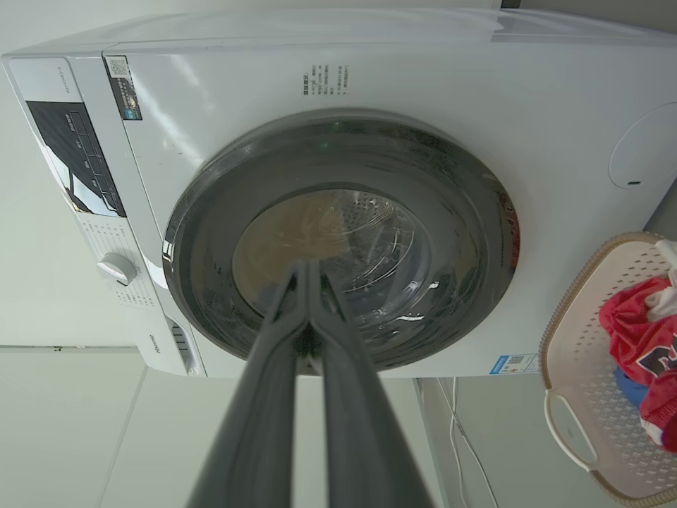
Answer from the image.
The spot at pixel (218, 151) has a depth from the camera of 39 centimeters.
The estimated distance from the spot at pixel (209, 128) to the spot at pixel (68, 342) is 158 centimeters.
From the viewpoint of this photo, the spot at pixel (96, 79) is 34 centimeters away.
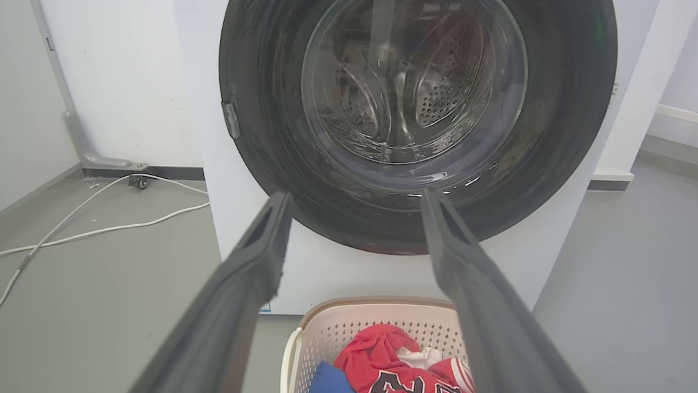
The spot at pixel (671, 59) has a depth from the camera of 92 centimeters.
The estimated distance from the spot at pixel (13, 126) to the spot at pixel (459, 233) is 128 centimeters.
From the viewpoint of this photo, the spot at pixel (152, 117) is 109 centimeters away.
